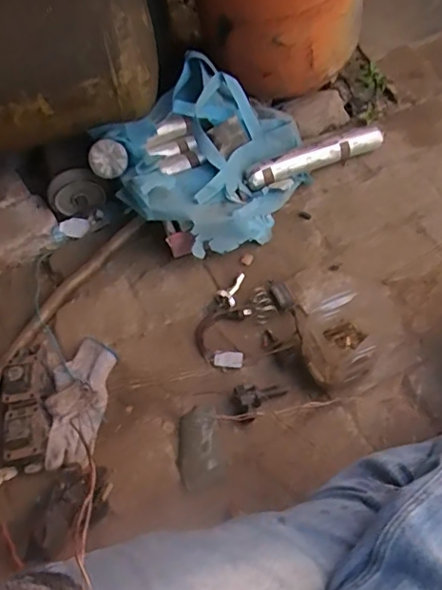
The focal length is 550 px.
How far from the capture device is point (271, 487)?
30.95 inches

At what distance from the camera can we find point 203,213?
3.045ft

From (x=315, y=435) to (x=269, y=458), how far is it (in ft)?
0.248

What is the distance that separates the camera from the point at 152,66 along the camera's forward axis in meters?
0.938

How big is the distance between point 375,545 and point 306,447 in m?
0.315

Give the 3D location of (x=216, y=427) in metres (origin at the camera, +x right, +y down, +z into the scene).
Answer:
(-0.007, 0.198, 0.819)

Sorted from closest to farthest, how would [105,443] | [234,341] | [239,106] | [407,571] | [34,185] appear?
[407,571] → [105,443] → [234,341] → [239,106] → [34,185]

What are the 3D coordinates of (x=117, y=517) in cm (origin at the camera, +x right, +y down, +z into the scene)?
(-14.8, 31.9, 78.3)

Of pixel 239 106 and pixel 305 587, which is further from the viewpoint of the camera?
pixel 239 106

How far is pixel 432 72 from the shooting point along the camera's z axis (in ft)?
3.692

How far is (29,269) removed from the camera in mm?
1004

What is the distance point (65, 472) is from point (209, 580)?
383 mm

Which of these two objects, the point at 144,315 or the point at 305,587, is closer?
the point at 305,587

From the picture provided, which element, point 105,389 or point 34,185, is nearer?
point 105,389

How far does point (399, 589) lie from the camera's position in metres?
0.471

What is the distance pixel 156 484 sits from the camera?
0.798 m

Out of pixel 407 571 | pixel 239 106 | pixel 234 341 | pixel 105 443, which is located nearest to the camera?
pixel 407 571

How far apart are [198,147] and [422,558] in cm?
76.8

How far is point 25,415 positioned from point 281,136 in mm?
656

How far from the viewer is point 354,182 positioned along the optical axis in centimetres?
100.9

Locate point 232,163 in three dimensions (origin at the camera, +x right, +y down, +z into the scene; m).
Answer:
(0.020, -0.235, 0.987)

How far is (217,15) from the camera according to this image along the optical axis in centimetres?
99.2

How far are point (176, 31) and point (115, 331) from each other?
0.777 m
